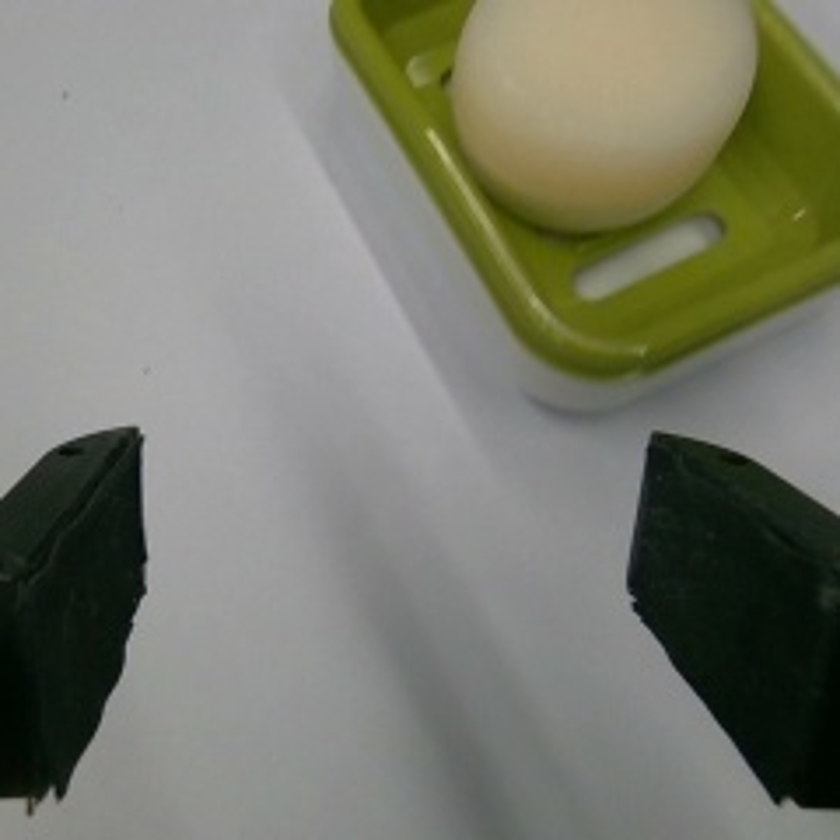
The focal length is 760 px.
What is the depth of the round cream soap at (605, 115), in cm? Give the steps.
Physical span ≈ 6.2 cm
Opposite edges: (453, 115), (740, 115)
Apparent span = 740 - 453 = 287 px
Distance from the camera = focal length · physical span / apparent span = 760 · 6.2 / 287 = 16.4 cm
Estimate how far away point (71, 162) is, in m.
0.22
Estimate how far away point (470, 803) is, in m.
0.16
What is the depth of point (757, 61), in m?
0.18
